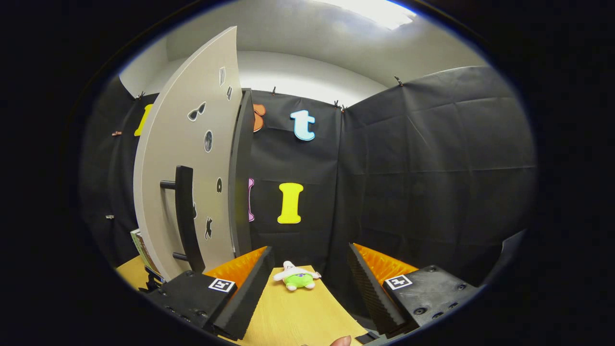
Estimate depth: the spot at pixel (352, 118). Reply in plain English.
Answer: Relative to the camera, the spot at pixel (352, 118) sits at a depth of 111.7 cm.
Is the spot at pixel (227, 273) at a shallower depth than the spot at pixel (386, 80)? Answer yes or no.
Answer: yes
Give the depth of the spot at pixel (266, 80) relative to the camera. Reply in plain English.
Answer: Looking through the camera, the spot at pixel (266, 80) is about 105.0 cm away.
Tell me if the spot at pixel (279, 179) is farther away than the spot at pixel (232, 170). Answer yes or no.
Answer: yes
